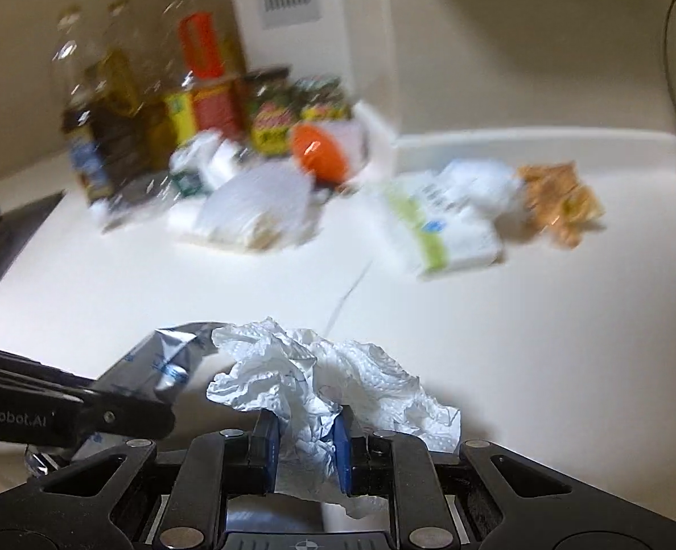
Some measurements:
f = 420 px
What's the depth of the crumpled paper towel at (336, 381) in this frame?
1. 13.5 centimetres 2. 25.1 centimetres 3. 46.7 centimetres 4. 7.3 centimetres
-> 1.
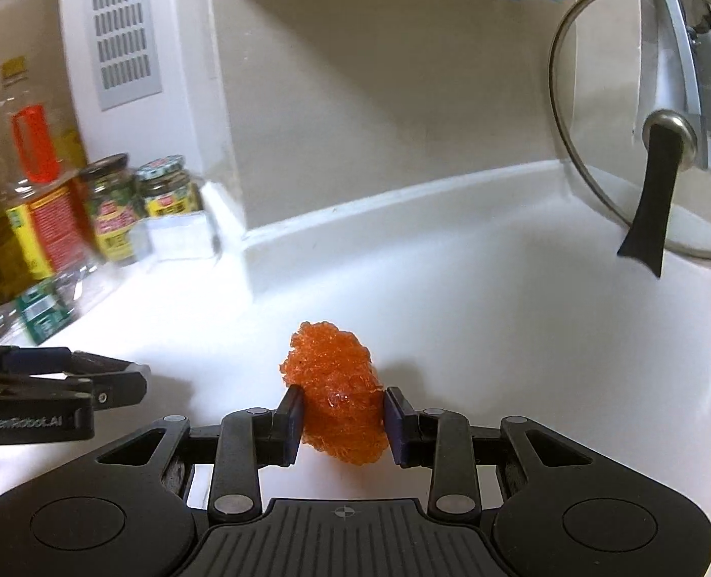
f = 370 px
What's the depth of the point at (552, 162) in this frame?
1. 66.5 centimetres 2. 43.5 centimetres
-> 2.
